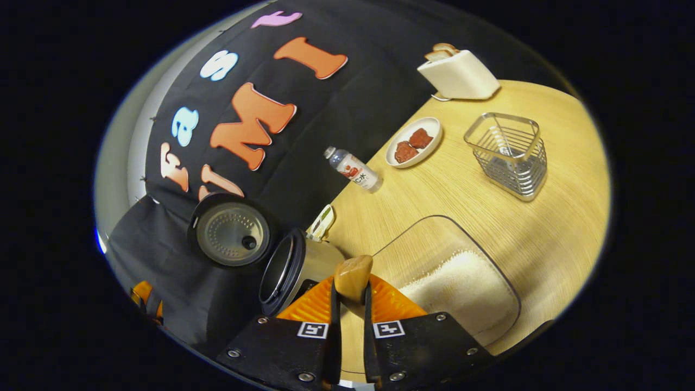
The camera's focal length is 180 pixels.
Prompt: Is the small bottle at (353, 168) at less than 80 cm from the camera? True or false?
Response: True

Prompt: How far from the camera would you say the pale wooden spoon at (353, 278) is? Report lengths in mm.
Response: 106 mm

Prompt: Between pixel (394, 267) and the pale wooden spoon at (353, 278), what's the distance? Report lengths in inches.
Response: 8.3 in

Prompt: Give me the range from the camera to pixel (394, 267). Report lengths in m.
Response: 0.286 m

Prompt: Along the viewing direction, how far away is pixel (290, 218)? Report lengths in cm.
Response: 89.7 cm

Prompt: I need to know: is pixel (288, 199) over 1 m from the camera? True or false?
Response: False

